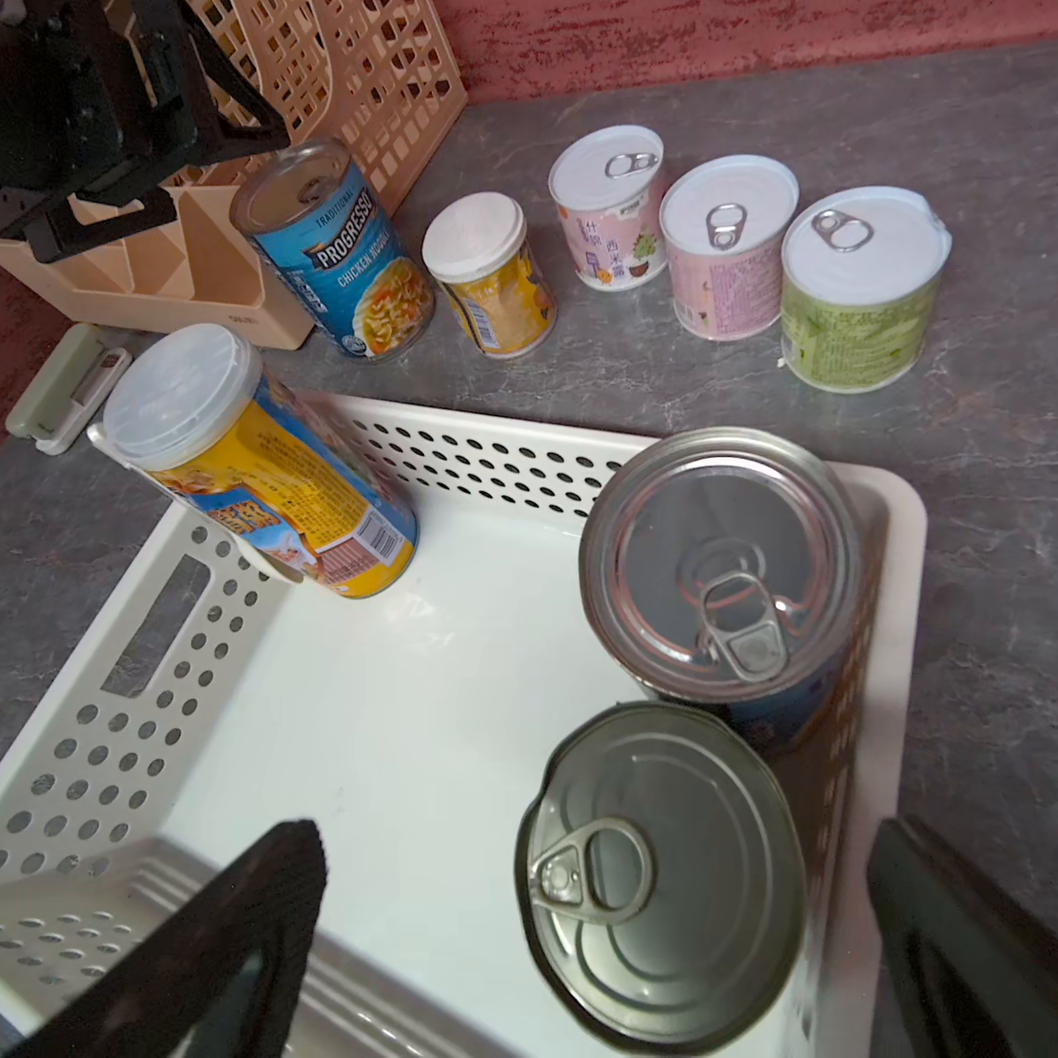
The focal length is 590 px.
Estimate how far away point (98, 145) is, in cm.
24.7
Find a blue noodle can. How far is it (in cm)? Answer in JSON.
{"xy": [311, 218], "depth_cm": 35.8}
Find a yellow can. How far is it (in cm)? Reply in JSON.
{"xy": [476, 251], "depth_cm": 35.2}
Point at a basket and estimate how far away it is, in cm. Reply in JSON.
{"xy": [382, 714], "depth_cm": 30.9}
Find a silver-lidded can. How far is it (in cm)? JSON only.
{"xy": [659, 857], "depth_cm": 15.2}
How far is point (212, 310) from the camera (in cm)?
47.1
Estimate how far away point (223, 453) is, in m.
0.24
